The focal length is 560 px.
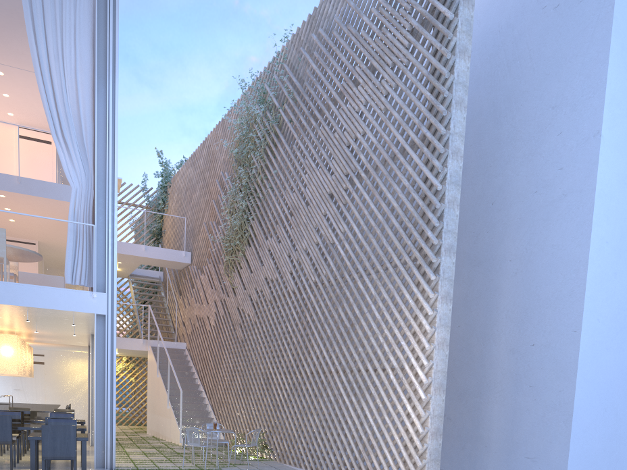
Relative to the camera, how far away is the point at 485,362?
4593 mm

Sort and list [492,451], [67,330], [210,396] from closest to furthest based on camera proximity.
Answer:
[492,451], [67,330], [210,396]

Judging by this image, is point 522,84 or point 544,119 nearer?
point 544,119

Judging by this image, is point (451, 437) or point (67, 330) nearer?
point (451, 437)

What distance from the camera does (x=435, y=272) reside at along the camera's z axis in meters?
3.91

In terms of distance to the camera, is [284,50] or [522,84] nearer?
[522,84]

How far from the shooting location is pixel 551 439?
3.73 meters

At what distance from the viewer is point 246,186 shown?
23.1 ft

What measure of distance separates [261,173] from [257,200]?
271 millimetres

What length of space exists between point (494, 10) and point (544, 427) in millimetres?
3485

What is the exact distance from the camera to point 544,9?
4985 mm

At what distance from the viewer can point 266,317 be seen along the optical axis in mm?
6061

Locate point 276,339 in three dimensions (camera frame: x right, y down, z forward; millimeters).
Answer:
(-395, 1022, 5868)

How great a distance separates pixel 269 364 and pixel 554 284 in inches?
114

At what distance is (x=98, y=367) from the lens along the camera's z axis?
4448mm

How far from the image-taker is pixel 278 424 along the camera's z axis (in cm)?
539

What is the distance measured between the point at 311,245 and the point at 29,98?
3819mm

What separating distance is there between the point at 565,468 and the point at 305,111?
3.92 metres

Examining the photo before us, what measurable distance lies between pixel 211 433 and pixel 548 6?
426 centimetres

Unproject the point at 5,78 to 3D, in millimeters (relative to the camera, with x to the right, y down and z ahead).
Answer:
(-3134, -1448, 6785)

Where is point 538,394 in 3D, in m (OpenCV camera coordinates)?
(1.66, 1.10, 3.96)

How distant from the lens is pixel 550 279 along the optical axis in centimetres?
418

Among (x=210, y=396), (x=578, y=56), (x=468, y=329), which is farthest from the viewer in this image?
(x=210, y=396)
